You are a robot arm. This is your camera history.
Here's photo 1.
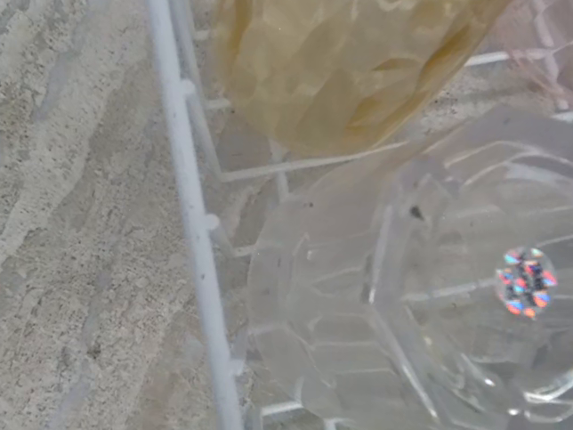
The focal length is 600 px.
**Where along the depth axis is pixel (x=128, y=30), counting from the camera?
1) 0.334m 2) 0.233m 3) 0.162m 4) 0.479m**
2) 0.233m

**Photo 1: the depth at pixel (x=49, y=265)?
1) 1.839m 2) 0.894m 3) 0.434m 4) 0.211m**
4) 0.211m

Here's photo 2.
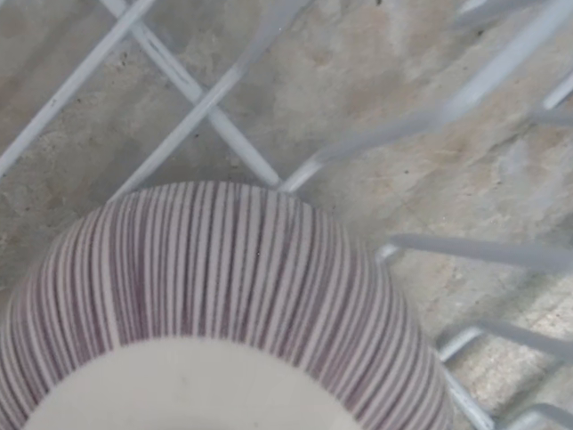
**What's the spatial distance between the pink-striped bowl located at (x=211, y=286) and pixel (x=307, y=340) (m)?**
0.019m

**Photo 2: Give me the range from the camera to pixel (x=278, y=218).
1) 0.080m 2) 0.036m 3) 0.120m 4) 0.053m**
3) 0.120m

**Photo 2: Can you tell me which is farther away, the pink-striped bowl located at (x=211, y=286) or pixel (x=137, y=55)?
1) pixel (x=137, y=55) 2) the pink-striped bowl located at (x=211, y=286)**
1) pixel (x=137, y=55)

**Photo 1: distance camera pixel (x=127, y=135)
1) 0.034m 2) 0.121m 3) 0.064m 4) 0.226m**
4) 0.226m

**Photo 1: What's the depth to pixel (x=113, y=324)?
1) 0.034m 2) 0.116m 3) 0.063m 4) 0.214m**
4) 0.214m

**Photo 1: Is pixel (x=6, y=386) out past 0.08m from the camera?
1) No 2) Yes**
2) Yes

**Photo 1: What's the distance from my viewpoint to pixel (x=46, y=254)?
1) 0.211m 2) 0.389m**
1) 0.211m

